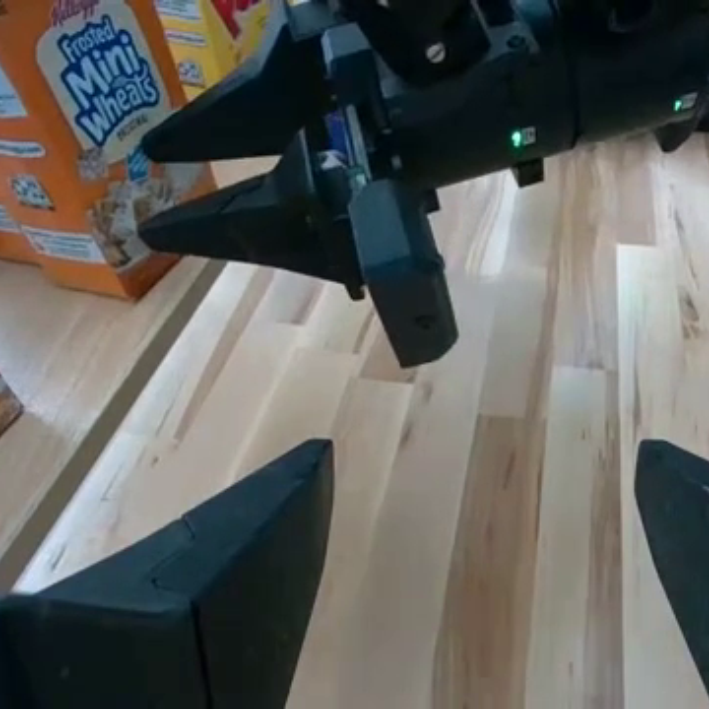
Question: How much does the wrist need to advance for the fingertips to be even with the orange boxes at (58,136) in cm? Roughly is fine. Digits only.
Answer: 13

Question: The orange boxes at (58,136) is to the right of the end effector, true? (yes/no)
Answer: No.

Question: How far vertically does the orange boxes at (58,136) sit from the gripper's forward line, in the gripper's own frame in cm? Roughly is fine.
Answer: up 5

